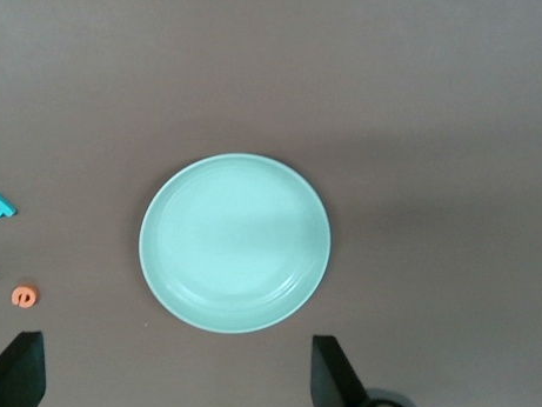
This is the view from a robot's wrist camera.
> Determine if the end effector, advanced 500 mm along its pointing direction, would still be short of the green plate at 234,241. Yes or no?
No.
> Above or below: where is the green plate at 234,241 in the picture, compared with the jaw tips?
Above.
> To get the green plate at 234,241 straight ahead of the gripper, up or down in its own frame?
Down.
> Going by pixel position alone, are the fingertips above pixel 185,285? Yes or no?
No.
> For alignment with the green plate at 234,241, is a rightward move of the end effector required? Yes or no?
Yes.
